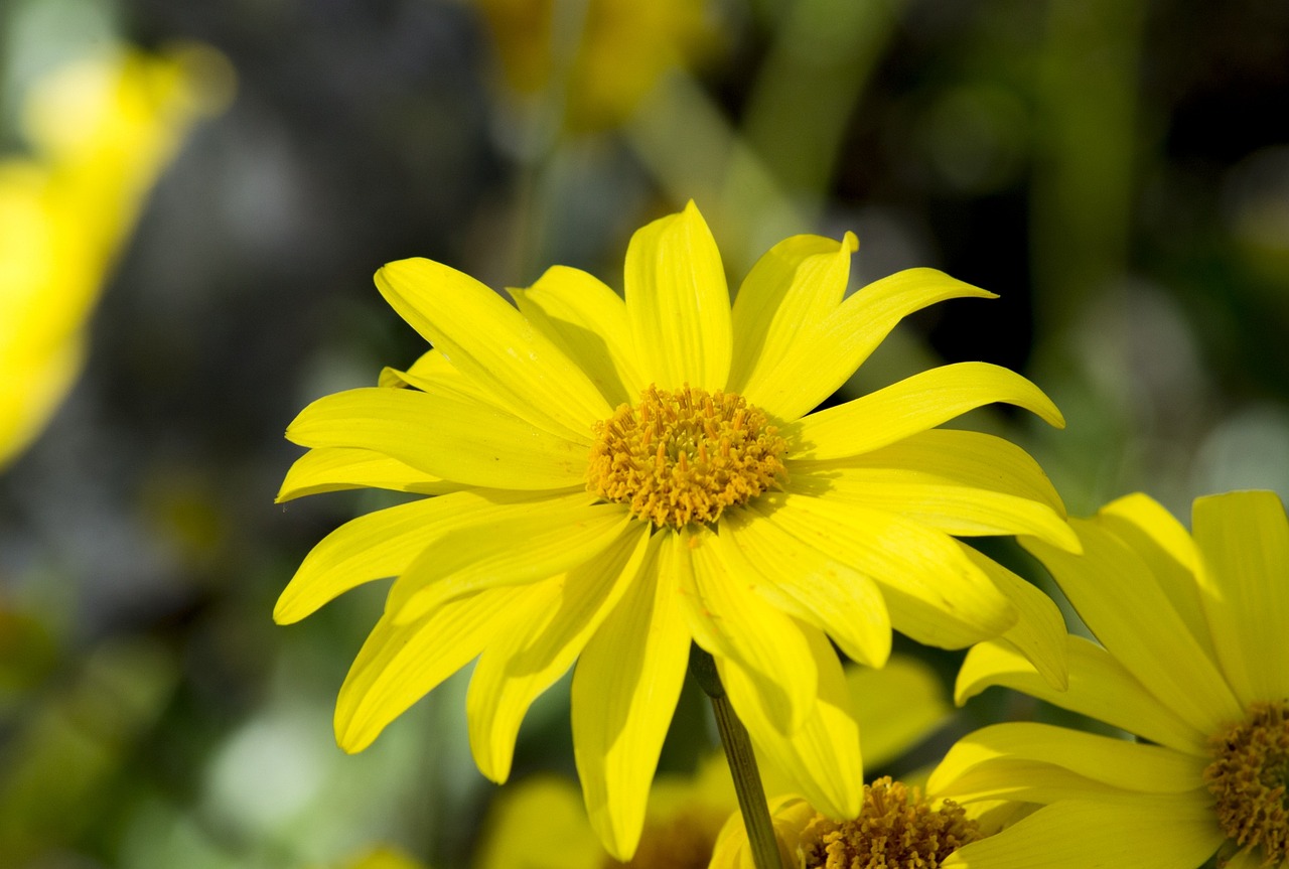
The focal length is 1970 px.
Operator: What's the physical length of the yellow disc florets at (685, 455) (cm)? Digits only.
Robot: 1.5
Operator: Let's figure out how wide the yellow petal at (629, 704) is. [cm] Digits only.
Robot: 0.7
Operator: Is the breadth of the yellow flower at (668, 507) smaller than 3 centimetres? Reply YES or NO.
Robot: NO
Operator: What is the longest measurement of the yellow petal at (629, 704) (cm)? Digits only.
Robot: 2.2
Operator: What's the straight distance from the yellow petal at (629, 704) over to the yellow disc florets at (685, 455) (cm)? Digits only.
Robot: 2.6
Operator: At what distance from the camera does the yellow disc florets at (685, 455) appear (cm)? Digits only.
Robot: 15.2
